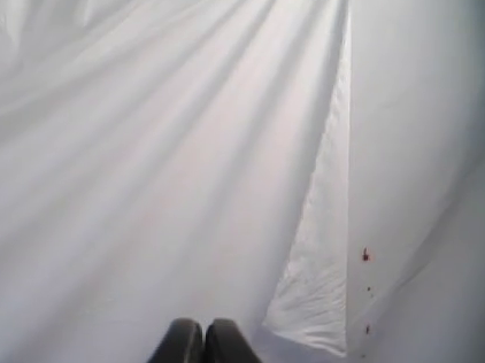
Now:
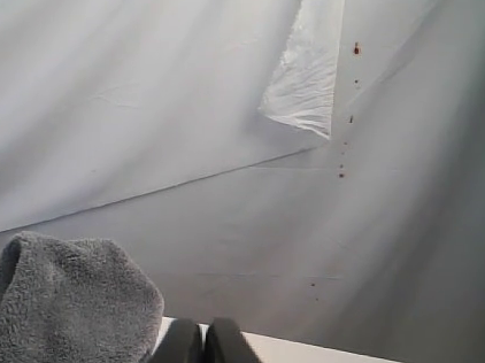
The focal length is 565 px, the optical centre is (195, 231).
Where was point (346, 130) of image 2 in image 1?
[363, 342]
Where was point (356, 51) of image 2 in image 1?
[366, 257]
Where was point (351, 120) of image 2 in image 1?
[367, 330]
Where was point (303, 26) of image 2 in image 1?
[306, 237]
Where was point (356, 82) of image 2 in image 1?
[369, 289]
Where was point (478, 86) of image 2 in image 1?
out of view
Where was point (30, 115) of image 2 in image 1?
[13, 336]
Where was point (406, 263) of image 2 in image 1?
out of view
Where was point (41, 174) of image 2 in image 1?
out of view
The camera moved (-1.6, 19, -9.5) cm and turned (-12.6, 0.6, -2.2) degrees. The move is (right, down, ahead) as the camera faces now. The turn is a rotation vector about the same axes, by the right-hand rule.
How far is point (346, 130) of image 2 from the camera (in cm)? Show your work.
Match in image 1: (363, 342)
Lens distortion: small
With the camera's turn undone = (363, 342) rotated by (12.6, -0.6, 2.2) degrees = (351, 222)
Parallax in y = 222 - 130 = 92 px
Pixels from centre = 222 - 231 = -9 px
Depth = (focal length × move down - pixels from centre × move ahead) / parallax = (565 × 19 - (-9) × (-9.5)) / 92 = (10735 - 85.5) / 92 = 10649.5 / 92 = 115.8 cm
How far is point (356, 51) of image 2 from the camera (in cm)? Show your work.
Match in image 1: (366, 257)
Lens distortion: small
With the camera's turn undone = (366, 257) rotated by (12.6, -0.6, 2.2) degrees = (363, 138)
Parallax in y = 138 - 51 = 87 px
Pixels from centre = 138 - 231 = -93 px
Depth = (focal length × move down - pixels from centre × move ahead) / parallax = (565 × 19 - (-93) × (-9.5)) / 87 = (10735 - 883.5) / 87 = 9851.5 / 87 = 113.2 cm
